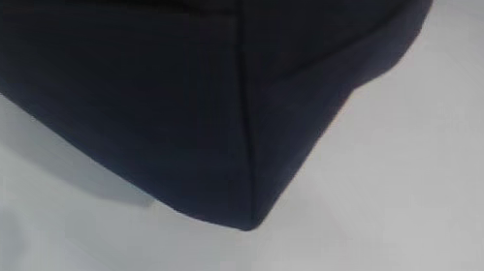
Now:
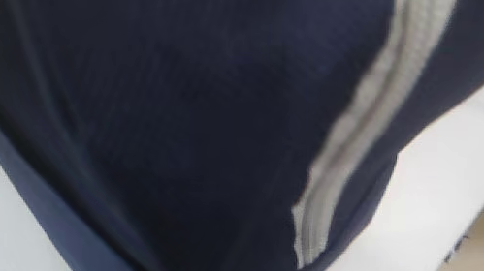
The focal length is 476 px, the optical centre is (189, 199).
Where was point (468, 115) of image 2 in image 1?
[462, 211]
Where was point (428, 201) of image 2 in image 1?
out of view
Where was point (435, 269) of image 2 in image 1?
out of view
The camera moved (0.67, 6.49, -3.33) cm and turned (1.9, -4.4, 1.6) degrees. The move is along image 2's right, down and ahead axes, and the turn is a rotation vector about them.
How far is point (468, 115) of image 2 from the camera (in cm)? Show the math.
Match in image 1: (462, 211)
Lens distortion: small
Corrected for the turn = (462, 211) rotated by (-1.9, 4.4, -1.6) degrees = (514, 219)
Shift in y = 219 - 115 = 104 px
Pixels from centre = 219 - 199 = 20 px
Depth = (focal length × move down - pixels from centre × move ahead) / shift = (476 × 6.49 - 20 × (-3.33)) / 104 = (3089.24 - (-66.6)) / 104 = 3155.84 / 104 = 30.3 cm
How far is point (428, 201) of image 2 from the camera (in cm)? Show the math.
Match in image 1: out of view, so can't triangulate
Estimated depth ≈ 29.2 cm
